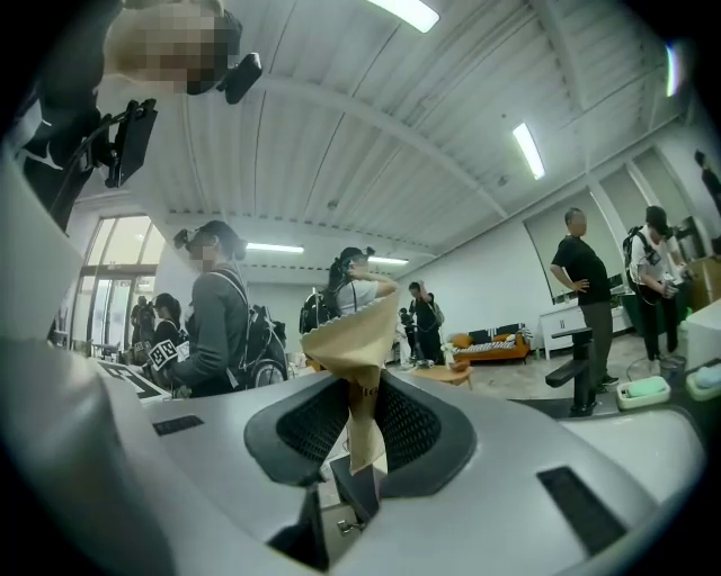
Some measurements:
The camera's distance to the tan paper seen at (353, 332) comes out to 0.1 m.
In this photo, of the spot at pixel (423, 371) and the spot at pixel (370, 354), the one closer to the camera is the spot at pixel (370, 354).
In this image, the depth of the spot at pixel (348, 227) is roughly 3.0 m.
The image puts the spot at pixel (393, 260) at a depth of 3.8 m.
Seen from the camera, the spot at pixel (456, 352) lies at a depth of 3.1 m.
From the lens, the spot at pixel (433, 243) is about 3.9 m away.
Looking through the camera, the spot at pixel (390, 326) is about 0.1 m away.
